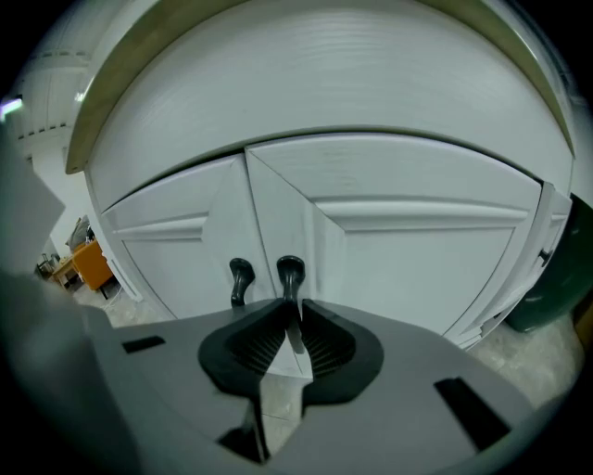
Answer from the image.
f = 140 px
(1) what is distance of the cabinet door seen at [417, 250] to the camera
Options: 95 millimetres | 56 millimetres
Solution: 95 millimetres
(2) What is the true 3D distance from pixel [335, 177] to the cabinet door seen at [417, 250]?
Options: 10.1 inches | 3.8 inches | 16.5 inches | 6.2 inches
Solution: 3.8 inches
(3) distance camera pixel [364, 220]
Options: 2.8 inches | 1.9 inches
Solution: 2.8 inches
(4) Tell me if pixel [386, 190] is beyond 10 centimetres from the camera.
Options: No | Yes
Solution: No
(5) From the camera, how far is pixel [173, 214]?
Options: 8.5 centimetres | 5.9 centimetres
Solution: 8.5 centimetres
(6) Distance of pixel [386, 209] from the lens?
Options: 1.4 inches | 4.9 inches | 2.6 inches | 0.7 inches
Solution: 2.6 inches
